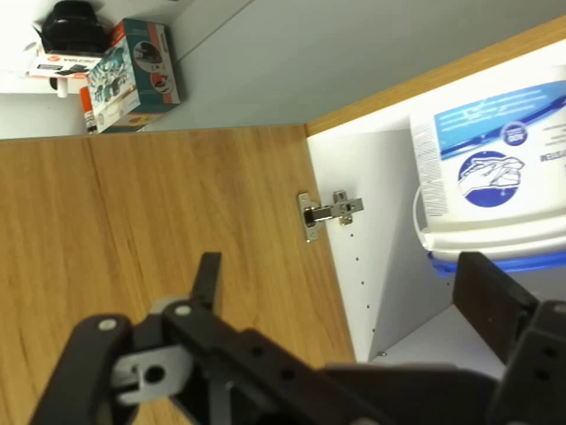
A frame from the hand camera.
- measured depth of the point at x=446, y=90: 43 cm.
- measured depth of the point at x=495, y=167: 43 cm.
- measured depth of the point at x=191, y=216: 40 cm.
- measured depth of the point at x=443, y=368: 10 cm.
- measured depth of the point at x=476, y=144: 44 cm.
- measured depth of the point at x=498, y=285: 14 cm.
